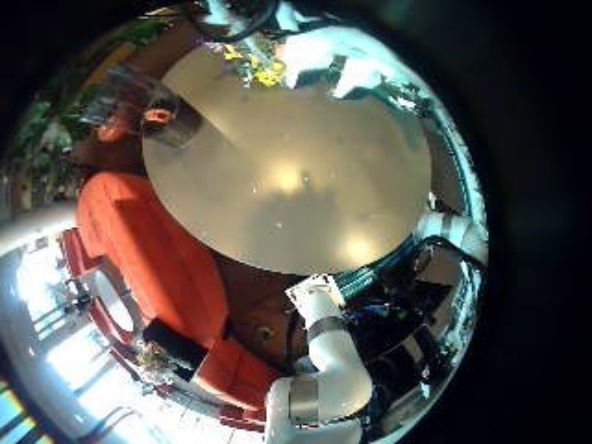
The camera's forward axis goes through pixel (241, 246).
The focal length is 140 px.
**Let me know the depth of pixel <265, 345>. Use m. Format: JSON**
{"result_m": 1.324}

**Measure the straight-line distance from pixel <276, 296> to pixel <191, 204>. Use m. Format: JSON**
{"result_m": 1.068}

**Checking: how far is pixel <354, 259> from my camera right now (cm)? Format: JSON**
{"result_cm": 25.2}

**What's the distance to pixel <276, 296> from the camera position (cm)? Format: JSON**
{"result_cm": 113.4}

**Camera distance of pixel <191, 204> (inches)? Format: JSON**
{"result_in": 12.7}

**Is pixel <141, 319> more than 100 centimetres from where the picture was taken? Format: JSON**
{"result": true}

